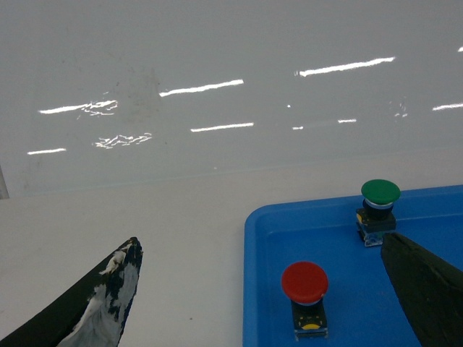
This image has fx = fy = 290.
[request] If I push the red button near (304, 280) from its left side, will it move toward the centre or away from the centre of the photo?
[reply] away from the centre
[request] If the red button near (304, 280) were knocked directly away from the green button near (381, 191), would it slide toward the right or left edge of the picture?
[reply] left
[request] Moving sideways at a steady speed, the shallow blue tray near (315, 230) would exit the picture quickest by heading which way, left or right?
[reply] right
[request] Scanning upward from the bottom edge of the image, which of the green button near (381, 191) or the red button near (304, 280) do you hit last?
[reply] the green button
